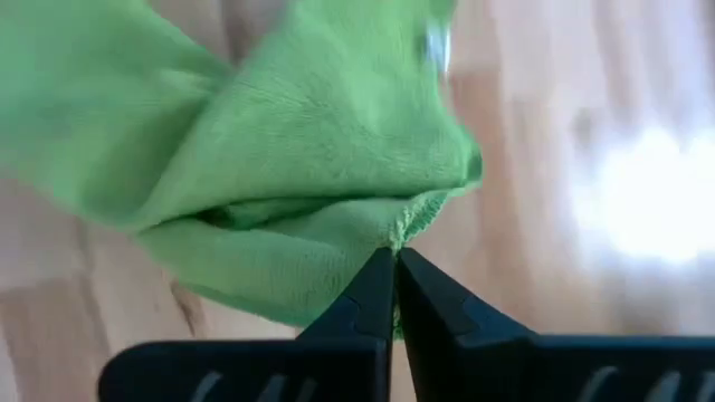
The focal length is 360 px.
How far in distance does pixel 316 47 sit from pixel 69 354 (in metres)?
0.195

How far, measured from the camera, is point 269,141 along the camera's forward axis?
0.156 metres

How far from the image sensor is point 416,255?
10.0 centimetres

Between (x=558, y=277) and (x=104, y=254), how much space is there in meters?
0.285

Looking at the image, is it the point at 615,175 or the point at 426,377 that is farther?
the point at 615,175

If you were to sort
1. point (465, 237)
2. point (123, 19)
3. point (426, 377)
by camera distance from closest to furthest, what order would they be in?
point (426, 377), point (123, 19), point (465, 237)

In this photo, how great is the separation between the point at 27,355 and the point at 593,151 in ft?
1.210

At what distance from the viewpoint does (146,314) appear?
0.620ft

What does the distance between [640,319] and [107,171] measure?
14.40 inches

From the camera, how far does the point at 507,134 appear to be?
25.1 centimetres

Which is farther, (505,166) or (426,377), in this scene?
(505,166)

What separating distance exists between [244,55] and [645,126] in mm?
304

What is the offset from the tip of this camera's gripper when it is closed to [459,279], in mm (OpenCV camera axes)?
(55, 32, 128)

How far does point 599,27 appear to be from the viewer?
27.5 centimetres

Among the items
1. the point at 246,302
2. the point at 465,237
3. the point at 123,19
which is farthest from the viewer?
the point at 465,237

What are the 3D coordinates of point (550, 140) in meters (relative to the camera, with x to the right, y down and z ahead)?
(0.137, -0.045, 0.260)

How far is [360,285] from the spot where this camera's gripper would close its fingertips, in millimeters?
32

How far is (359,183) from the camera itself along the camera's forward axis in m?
0.163

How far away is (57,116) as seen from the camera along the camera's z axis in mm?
160

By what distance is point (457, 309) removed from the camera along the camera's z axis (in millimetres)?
67

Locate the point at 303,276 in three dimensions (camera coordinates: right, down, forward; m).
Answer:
(-0.020, 0.026, 0.128)

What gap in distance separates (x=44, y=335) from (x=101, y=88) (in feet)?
0.408

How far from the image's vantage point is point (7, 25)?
16.3 cm

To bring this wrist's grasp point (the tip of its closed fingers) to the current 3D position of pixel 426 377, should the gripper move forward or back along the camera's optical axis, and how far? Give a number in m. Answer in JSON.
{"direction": "back", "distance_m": 0.036}

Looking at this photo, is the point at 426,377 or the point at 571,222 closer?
the point at 426,377

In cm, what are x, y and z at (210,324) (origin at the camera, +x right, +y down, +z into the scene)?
(-8.2, 6.7, 19.7)

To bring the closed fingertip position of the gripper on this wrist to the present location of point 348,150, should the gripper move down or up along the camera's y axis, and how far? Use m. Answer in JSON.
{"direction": "up", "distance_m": 0.042}
